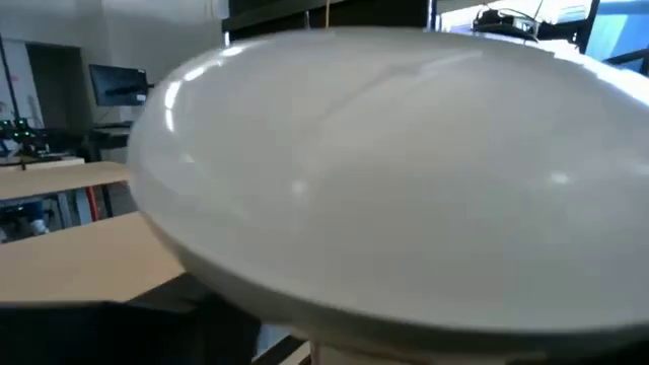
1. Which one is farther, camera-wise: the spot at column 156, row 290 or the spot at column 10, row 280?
the spot at column 10, row 280
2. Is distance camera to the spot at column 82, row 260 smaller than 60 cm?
no
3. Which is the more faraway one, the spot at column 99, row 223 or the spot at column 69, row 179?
the spot at column 69, row 179
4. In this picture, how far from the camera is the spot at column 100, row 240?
87.7 cm
